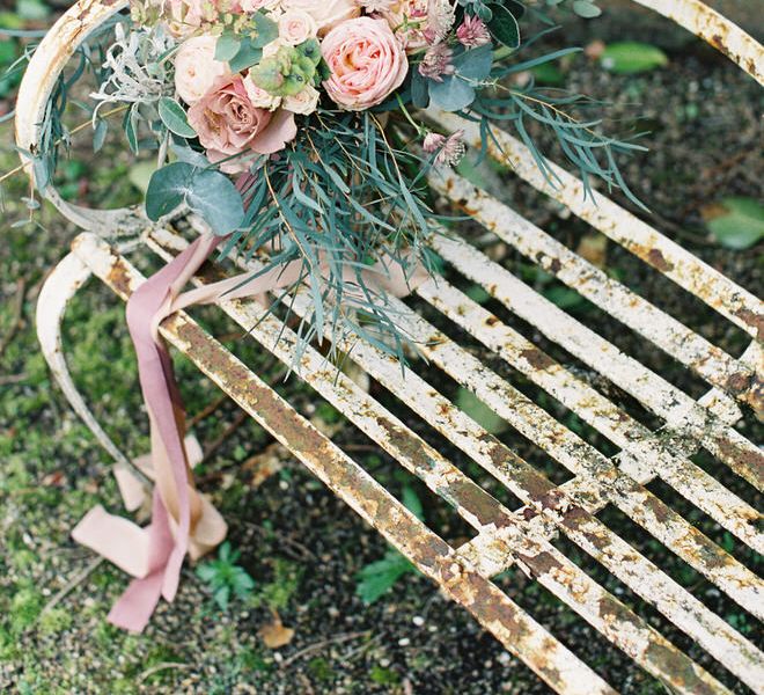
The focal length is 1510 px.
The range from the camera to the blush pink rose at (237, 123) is 102.7 cm.
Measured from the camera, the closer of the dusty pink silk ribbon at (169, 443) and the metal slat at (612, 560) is the metal slat.
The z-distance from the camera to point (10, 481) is 140.0 cm.
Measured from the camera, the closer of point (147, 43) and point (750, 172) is point (147, 43).
